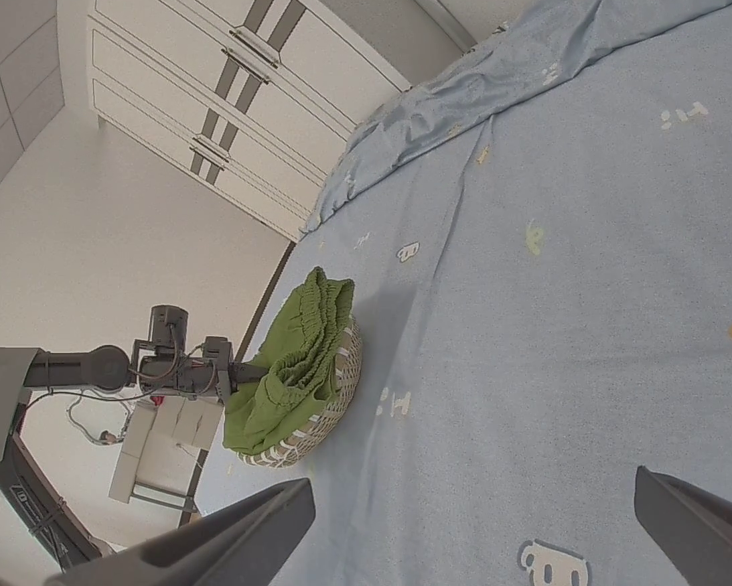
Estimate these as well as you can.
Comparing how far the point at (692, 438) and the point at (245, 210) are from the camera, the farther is the point at (245, 210).
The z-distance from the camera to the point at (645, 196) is 23 cm.
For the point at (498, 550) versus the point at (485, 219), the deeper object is the point at (485, 219).
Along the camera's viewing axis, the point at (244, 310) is 262 cm out.
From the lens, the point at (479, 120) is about 58 cm away.
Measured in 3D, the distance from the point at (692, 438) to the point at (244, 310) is 272 cm.
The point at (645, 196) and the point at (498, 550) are 31 cm apart.
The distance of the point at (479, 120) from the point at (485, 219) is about 29 cm.
